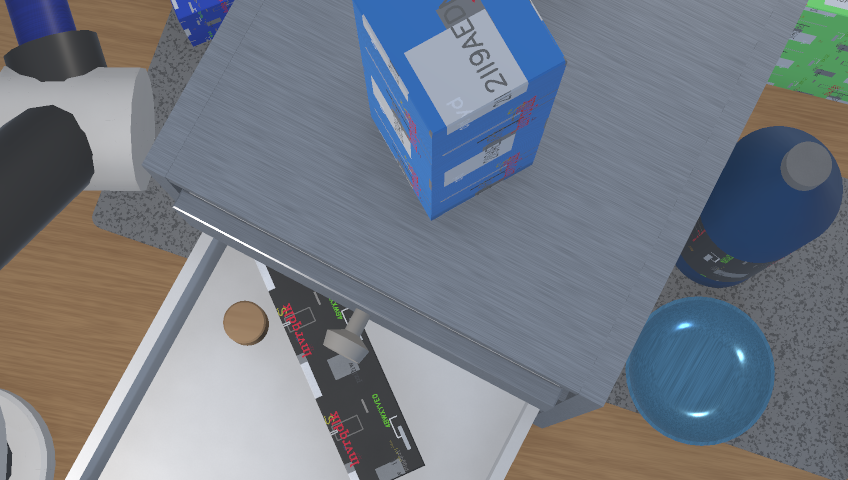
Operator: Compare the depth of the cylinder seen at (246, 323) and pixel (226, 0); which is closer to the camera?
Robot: cylinder seen at (246, 323)
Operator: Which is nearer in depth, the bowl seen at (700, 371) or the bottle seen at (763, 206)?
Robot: bottle
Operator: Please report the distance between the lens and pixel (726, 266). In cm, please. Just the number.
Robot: 115.4
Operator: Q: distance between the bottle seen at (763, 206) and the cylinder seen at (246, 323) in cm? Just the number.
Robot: 36.1
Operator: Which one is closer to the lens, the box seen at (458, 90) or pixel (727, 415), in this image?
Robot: box seen at (458, 90)
